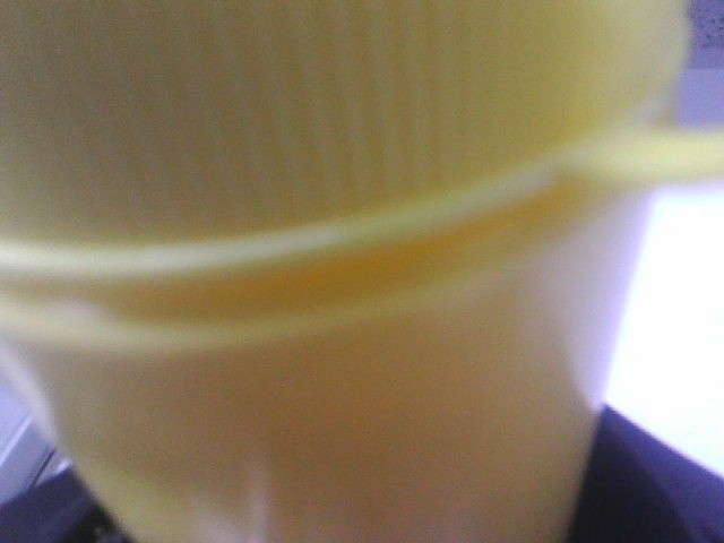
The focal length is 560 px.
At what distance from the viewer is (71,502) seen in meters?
0.071

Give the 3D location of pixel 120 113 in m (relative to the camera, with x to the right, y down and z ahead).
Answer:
(-0.080, -0.049, 0.189)

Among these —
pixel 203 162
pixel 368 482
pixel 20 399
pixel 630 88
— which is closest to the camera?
pixel 368 482

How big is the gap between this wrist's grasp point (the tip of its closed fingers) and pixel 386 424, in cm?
1.5

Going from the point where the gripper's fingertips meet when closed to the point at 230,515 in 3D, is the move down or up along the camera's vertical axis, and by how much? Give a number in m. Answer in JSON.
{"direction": "down", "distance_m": 0.018}

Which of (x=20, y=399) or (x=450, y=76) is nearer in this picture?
(x=20, y=399)

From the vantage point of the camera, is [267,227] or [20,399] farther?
[267,227]

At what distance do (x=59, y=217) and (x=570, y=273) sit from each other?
0.625 ft

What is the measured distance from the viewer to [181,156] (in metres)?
0.195

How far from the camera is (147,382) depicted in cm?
18.1

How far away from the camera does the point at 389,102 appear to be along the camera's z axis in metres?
0.195

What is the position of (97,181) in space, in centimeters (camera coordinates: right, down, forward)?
(-9.2, -2.7, 19.7)

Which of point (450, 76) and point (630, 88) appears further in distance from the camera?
point (630, 88)

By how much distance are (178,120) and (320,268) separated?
7.0 centimetres

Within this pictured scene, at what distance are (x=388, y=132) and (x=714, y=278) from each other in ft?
0.469

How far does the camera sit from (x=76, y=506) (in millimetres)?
70

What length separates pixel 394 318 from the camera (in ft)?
0.576

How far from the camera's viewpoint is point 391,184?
203 millimetres

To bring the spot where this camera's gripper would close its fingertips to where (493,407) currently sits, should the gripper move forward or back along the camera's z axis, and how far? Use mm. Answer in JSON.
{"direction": "forward", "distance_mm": 22}

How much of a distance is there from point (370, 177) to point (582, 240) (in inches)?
3.59

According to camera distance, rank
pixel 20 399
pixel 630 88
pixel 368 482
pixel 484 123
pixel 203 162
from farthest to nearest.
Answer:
1. pixel 630 88
2. pixel 484 123
3. pixel 203 162
4. pixel 20 399
5. pixel 368 482

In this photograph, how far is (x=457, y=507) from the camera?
0.107 meters

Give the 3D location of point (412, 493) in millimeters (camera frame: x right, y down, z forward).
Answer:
(11, 47, 112)

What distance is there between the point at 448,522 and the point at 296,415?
0.045 m

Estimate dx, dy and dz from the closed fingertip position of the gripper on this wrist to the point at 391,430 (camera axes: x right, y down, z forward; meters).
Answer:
(0.005, 0.008, 0.012)

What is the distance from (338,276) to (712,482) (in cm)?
13.4

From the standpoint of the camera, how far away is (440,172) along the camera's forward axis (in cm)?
20.9
